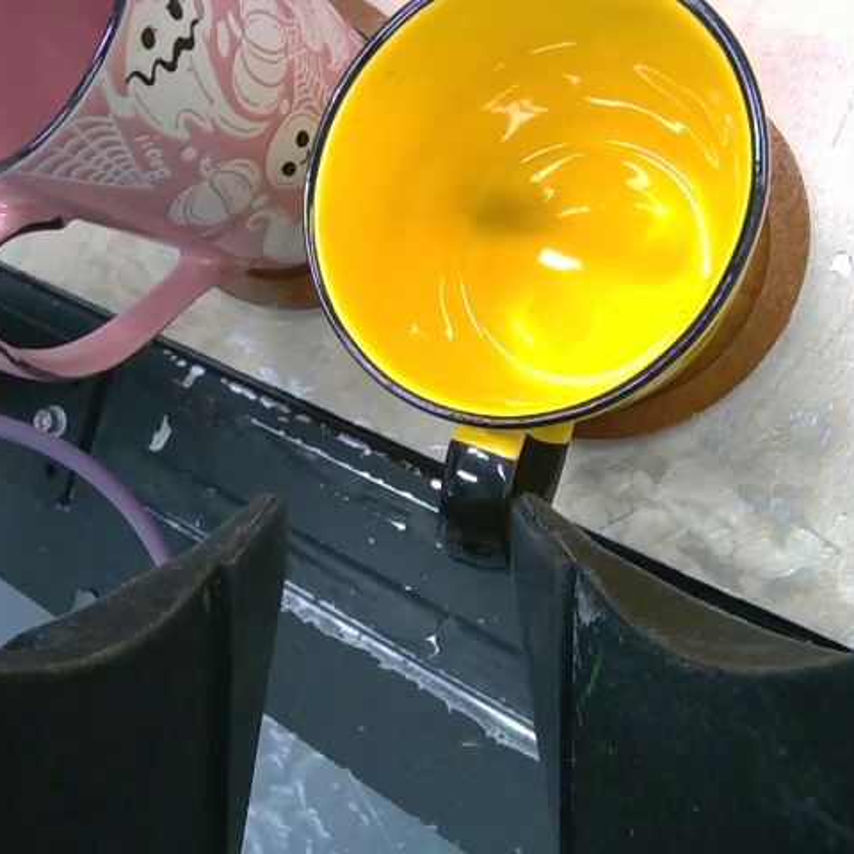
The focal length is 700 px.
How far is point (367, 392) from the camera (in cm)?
24.8
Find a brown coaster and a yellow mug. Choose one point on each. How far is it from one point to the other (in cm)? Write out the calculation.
Brown coaster: at (757, 319), depth ~ 18.9 cm
Yellow mug: at (539, 173), depth ~ 18.0 cm
Difference across the image ~ 7.1 cm
Depth difference = 18.9 - 18.0 = 0.9 cm
Distance = sqrt(difference across the image**2 + depth difference**2) = sqrt(7.1**2 + 0.9**2) = 7.2 cm
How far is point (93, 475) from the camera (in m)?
0.24
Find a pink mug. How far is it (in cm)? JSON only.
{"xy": [161, 120], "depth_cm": 14.5}
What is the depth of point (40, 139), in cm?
13.4
